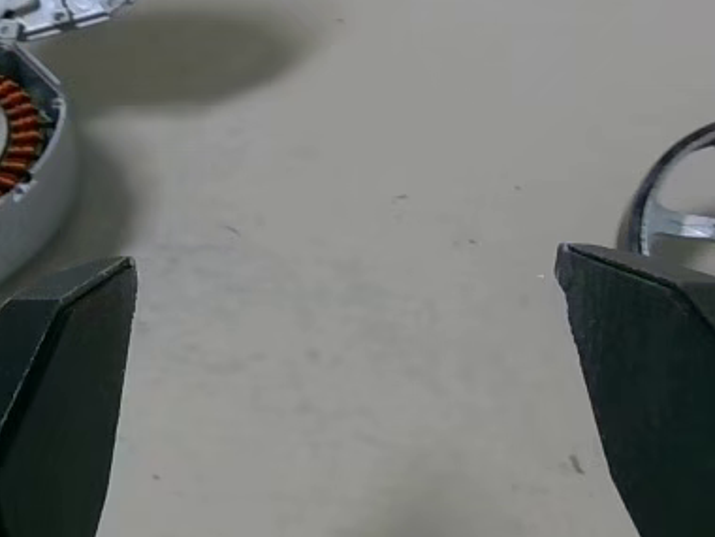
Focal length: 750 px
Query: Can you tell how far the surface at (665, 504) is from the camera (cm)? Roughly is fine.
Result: roughly 8cm
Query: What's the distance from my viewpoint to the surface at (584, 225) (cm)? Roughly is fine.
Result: roughly 21cm
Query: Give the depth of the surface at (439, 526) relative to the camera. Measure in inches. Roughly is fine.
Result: roughly 6in
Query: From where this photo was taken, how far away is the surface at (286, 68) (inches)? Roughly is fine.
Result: roughly 9in
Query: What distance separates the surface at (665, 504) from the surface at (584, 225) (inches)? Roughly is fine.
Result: roughly 5in
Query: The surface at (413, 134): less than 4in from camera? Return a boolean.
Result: false
